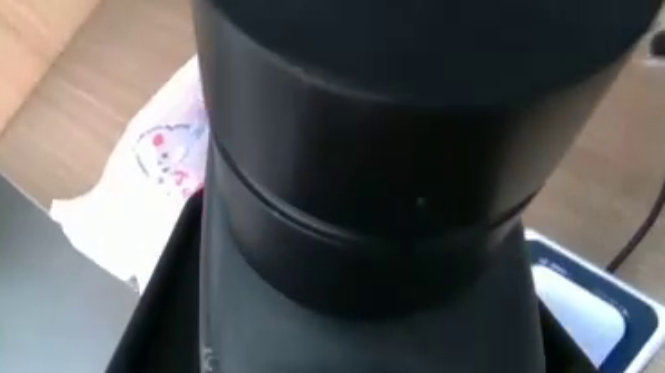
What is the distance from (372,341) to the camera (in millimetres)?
68

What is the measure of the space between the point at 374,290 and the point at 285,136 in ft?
0.077

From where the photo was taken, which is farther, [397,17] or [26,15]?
[26,15]

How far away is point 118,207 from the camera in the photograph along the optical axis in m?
0.467

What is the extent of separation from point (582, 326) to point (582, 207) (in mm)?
89

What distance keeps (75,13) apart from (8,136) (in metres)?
0.170

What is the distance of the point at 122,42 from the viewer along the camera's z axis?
654 millimetres

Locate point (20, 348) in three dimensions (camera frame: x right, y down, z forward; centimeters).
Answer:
(-78.1, 40.4, 136.2)

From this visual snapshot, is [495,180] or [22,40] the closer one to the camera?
[495,180]

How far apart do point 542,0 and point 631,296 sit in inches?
15.59

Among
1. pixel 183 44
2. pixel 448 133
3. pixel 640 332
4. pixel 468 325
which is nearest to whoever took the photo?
pixel 448 133

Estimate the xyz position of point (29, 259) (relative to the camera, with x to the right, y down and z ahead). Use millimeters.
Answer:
(-800, 192, 1459)

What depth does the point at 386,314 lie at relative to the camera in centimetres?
6.8

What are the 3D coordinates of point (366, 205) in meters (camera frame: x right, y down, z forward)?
(0.003, 0.002, 0.051)

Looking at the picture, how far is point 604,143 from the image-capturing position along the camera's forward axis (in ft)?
1.472

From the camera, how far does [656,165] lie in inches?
16.92

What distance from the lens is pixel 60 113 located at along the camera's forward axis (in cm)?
64.5

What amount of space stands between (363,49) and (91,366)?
1.404 meters

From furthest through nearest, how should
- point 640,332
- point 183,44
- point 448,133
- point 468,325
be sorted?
point 183,44
point 640,332
point 468,325
point 448,133

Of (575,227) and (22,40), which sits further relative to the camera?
(22,40)

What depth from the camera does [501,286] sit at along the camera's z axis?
0.240 ft

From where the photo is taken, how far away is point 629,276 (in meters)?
0.406

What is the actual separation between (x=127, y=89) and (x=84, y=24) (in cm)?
14.2
